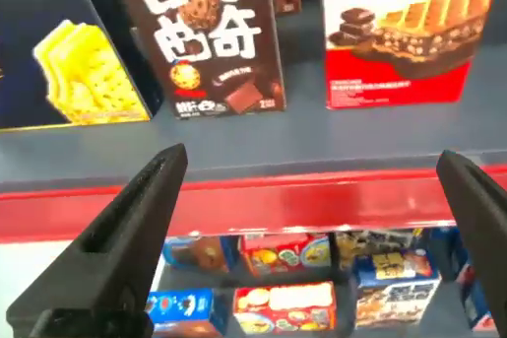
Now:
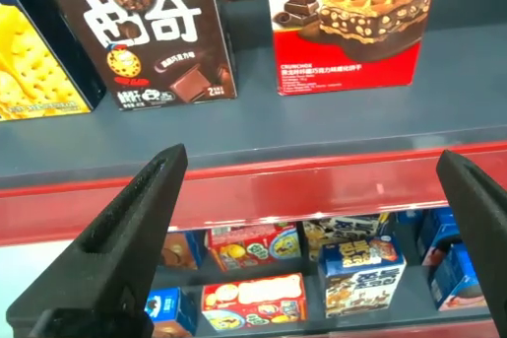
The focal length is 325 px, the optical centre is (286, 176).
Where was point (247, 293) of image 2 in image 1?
[278, 298]
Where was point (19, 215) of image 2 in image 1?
[85, 212]
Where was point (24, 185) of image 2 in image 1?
[92, 186]
